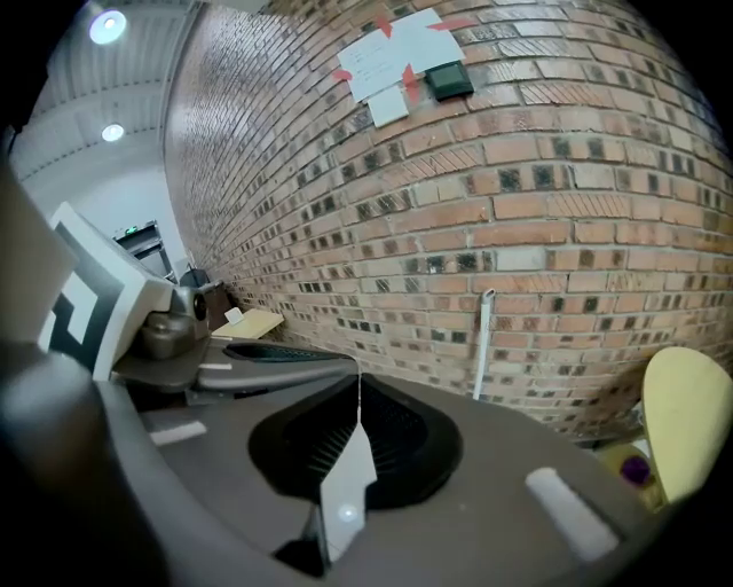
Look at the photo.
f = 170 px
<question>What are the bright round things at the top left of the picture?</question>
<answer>They are ceiling lights that are switched on.</answer>
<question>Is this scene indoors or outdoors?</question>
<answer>Indoors</answer>
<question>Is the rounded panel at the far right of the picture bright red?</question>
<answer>No, the rounded panel at the far right is pale yellow.</answer>
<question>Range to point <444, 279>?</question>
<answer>446mm</answer>
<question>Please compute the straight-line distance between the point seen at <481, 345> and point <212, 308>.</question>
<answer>2015mm</answer>
